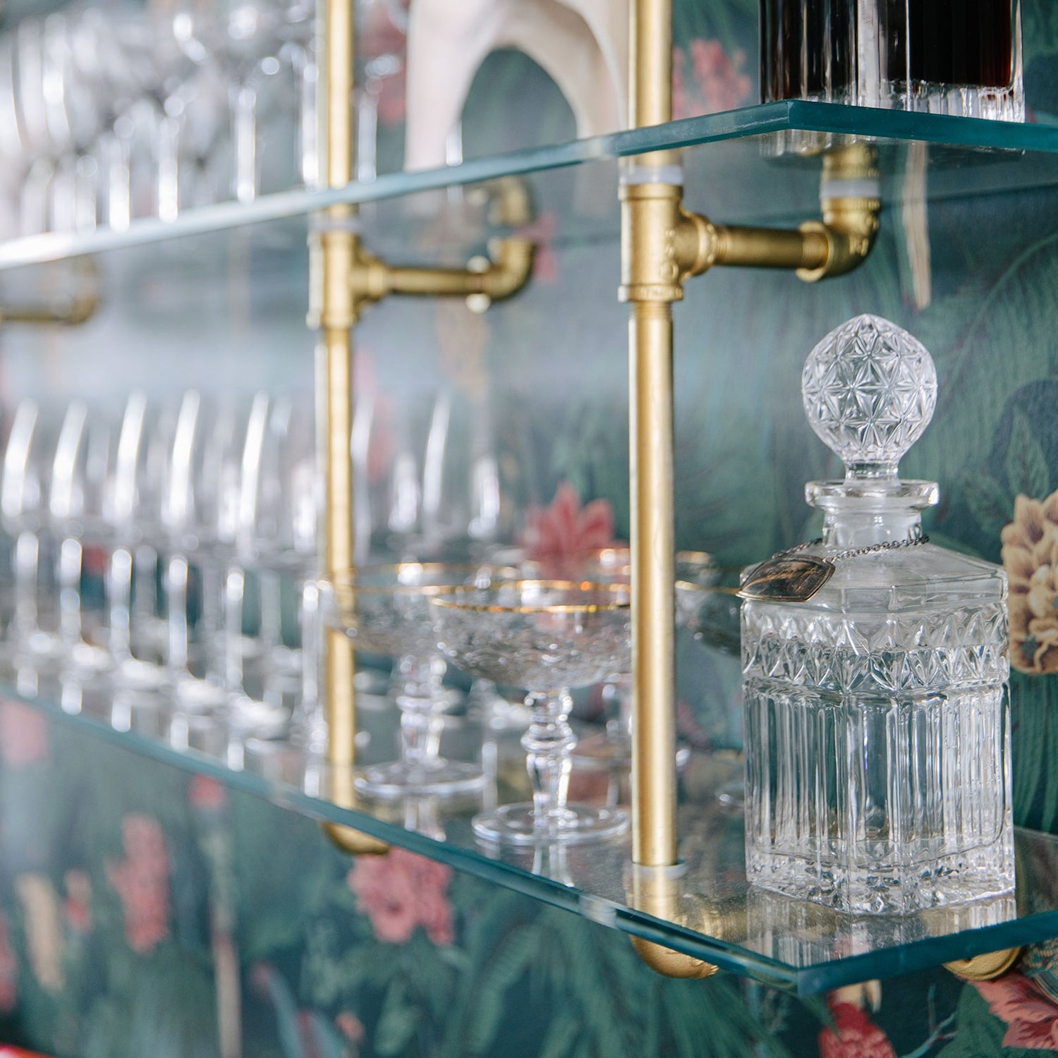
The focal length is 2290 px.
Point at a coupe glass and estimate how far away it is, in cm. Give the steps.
Position in the image: (548, 670)
Opposite edges: (531, 581), (554, 841)
Size in the image = sqrt((554 - 531)^2 + (841 - 581)^2) = 261 px
Physical size: about 12.0 cm
Distance from the camera = focal length * physical size / size in the image = 2290 * 12.0 / 261 = 105.3 cm
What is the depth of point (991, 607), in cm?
90.7
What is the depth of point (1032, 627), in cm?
100.5
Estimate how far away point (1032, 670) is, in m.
1.008
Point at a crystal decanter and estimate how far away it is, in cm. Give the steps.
Position in the image: (877, 666)
Opposite edges: (865, 315), (882, 908)
Size in the image = sqrt((882 - 865)^2 + (908 - 315)^2) = 593 px
Physical size: about 23.5 cm
Distance from the camera = focal length * physical size / size in the image = 2290 * 23.5 / 593 = 90.8 cm
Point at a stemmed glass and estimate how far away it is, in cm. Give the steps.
Position in the image: (275, 558)
Opposite edges: (262, 732), (281, 399)
Size in the image = sqrt((281 - 262)^2 + (732 - 399)^2) = 334 px
Physical size: about 21.2 cm
Distance from the camera = focal length * physical size / size in the image = 2290 * 21.2 / 334 = 145.4 cm
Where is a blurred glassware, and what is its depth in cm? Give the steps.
Position in the image: (200, 546)
Opposite edges: (194, 708), (200, 397)
Size in the image = sqrt((200 - 194)^2 + (708 - 397)^2) = 311 px
Physical size: about 20.9 cm
Distance from the camera = focal length * physical size / size in the image = 2290 * 20.9 / 311 = 153.9 cm
